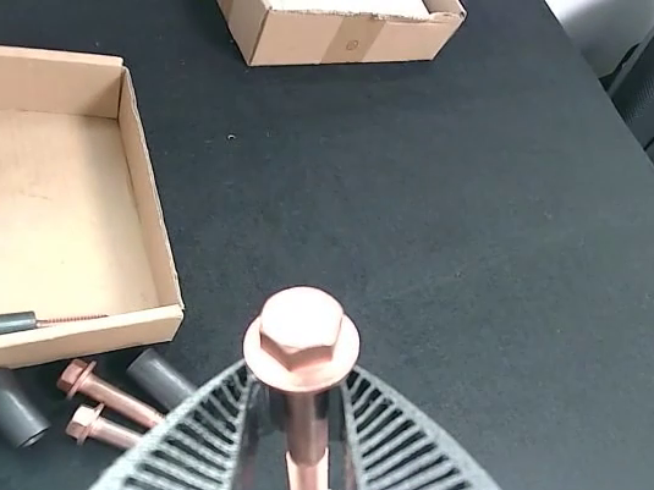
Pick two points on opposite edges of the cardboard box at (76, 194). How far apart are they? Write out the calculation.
True span ≈ 15.1 cm
Opposite edges: (76, 54), (76, 356)
Span in the image = 356 − 54 = 302 px
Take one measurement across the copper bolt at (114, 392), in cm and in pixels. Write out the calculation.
True span ≈ 3.9 cm
Opposite edges: (62, 373), (147, 404)
Span in the image = √((147 − 62)² + (404 − 373)²) = 90 px
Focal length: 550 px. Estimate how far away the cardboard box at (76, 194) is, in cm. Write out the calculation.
Depth = focal length × true span / span in the image = 550 × 15.1 / 302 = 27.5 cm
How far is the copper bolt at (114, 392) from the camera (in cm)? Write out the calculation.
Depth = focal length × true span / span in the image = 550 × 3.9 / 90 = 23.8 cm
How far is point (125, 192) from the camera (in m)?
0.306
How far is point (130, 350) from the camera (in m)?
0.279
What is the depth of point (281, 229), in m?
0.352
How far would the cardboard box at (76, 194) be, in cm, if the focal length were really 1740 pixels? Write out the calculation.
Depth = focal length × true span / span in the image = 1740 × 15.1 / 302 = 87.0 cm
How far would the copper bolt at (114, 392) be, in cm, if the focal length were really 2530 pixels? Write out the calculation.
Depth = focal length × true span / span in the image = 2530 × 3.9 / 90 = 109.6 cm
